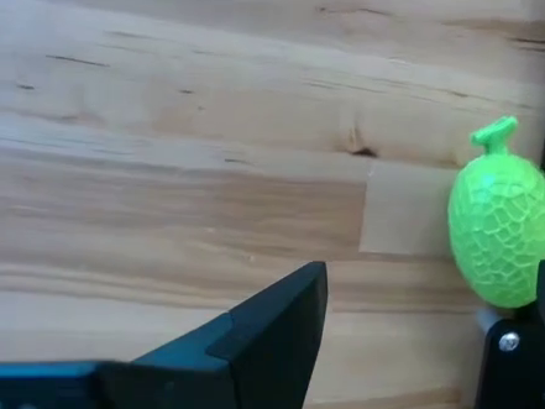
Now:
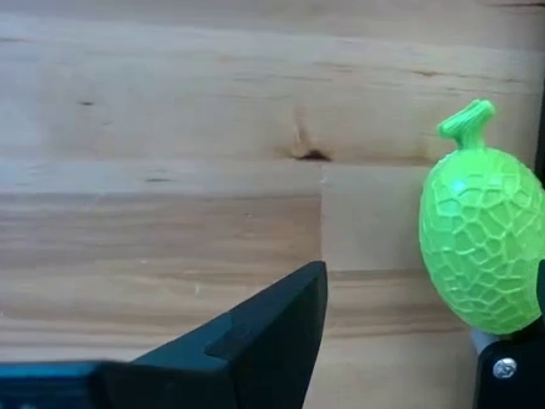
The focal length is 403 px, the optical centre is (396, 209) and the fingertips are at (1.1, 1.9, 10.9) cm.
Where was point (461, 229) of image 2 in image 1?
[489, 213]
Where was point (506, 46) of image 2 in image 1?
[522, 79]
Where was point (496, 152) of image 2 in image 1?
[516, 157]
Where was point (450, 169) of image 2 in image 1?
[481, 167]
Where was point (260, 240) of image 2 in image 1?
[311, 219]
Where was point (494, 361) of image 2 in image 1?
[500, 336]
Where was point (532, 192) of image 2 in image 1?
[543, 189]
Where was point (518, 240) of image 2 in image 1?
[533, 224]
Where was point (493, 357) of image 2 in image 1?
[499, 333]
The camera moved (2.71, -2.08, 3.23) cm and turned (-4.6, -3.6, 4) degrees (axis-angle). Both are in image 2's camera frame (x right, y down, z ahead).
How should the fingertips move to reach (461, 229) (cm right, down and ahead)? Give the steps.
Same point in image 1: (489, 213)
Lens distortion: small
Without the rotation = (489, 213) rotated by (4.6, 3.6, -4) degrees = (515, 173)
Shift in y = 173 - 229 = -56 px
Pixels from centre = 173 - 209 = -36 px
Depth = (focal length * move down - pixels from centre * move ahead) / shift = (403 * (-2.08) - (-36) * 3.23) / (-56) = (-838.24 - (-116.28)) / (-56) = -721.96 / (-56) = 12.9 cm
Right of the camera = (x - centre x) * depth / focal length = (461 - 396) * 12.9 / 403 = 2.1 cm
Down from the camera = (y - centre y) * depth / focal length = (229 - 209) * 12.9 / 403 = 0.6 cm
Offset = (right, down, depth) - fingertips = (2.1, 0.6, 12.9) - (1.1, 1.9, 10.9) = (1.0, -1.3, 2.0) cm
Would the fingertips close on that exact spot? no
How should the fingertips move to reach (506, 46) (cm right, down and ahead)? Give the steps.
Same point in image 1: (522, 79)
Lens distortion: small
Without the rotation = (522, 79) rotated by (4.6, 3.6, -4) degrees = (544, 29)
Shift in x = 544 - 506 = 38 px
Pixels from centre = 544 - 396 = 148 px
Depth = (focal length * move right - pixels from centre * move ahead) / shift = (403 * 2.71 - 148 * 3.23) / 38 = (1092.13 - 478.04) / 38 = 614.09 / 38 = 16.2 cm
Right of the camera = (x - centre x) * depth / focal length = (506 - 396) * 16.2 / 403 = 4.4 cm
Down from the camera = (y - centre y) * depth / focal length = (46 - 209) * 16.2 / 403 = -6.6 cm
Offset = (right, down, depth) - fingertips = (4.4, -6.6, 16.2) - (1.1, 1.9, 10.9) = (3.3, -8.5, 5.3) cm
Would the fingertips close on that exact spot? no
